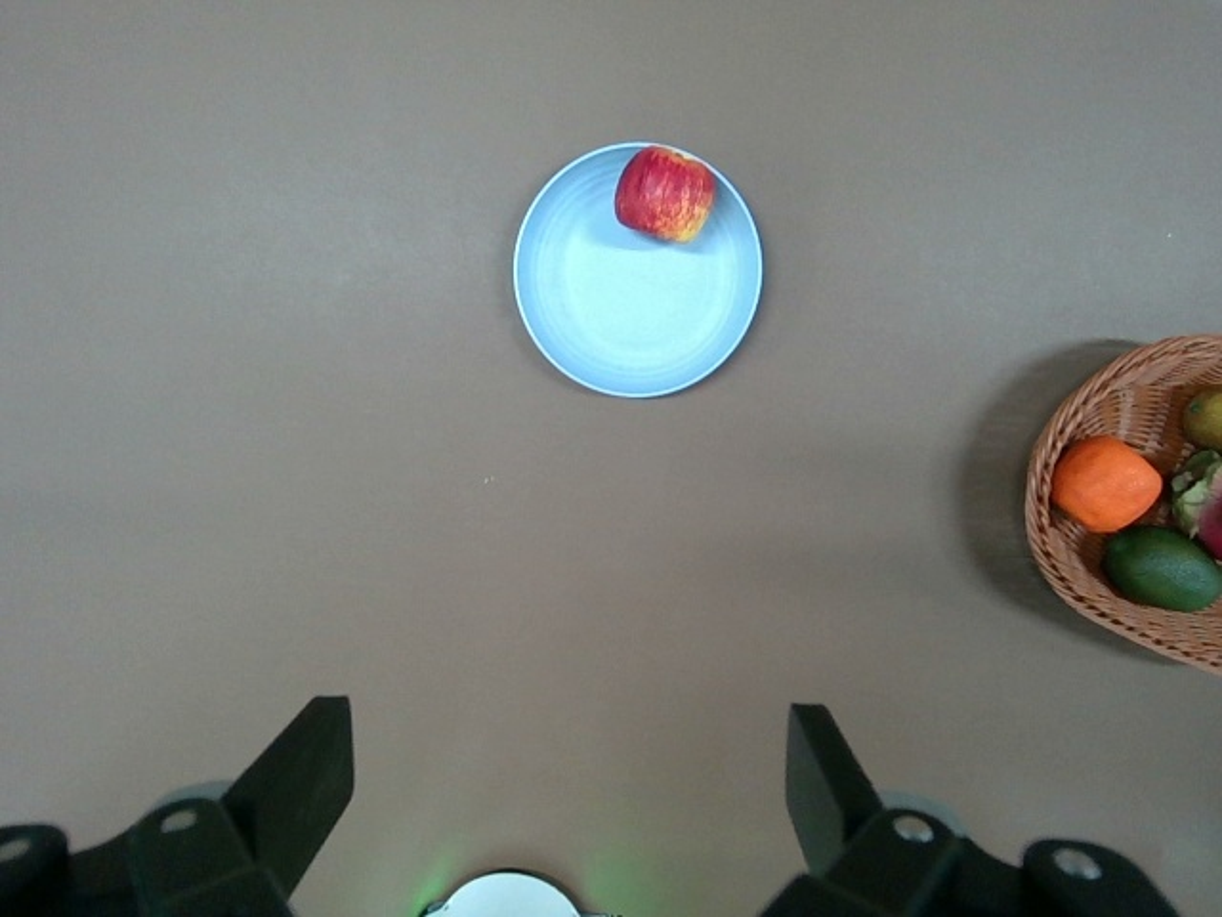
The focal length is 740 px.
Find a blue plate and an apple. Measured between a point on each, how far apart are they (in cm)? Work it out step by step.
Blue plate: pixel (634, 314), depth ≈ 61.4 cm
Apple: pixel (669, 190), depth ≈ 53.1 cm
Difference in the image plane ≈ 7.6 cm
Depth difference = 61.4 - 53.1 = 8.3 cm
Total distance = sqrt(difference in the image plane^2 + depth difference^2) = sqrt(7.6^2 + 8.3^2) = 11.3 cm
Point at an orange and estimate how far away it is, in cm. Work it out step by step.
Pixel: (1104, 482)
Edges: (1067, 448), (1137, 519)
Apparent size = sqrt((1137 - 1067)^2 + (519 - 448)^2) = 100 px
True size ≈ 7.3 cm
Distance from the camera = focal length * true size / apparent size = 740 * 7.3 / 100 = 54.0 cm
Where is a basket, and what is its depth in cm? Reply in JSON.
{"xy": [1135, 400], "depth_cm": 60.3}
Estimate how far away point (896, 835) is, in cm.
10.4
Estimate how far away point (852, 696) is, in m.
0.682
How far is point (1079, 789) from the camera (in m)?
0.695
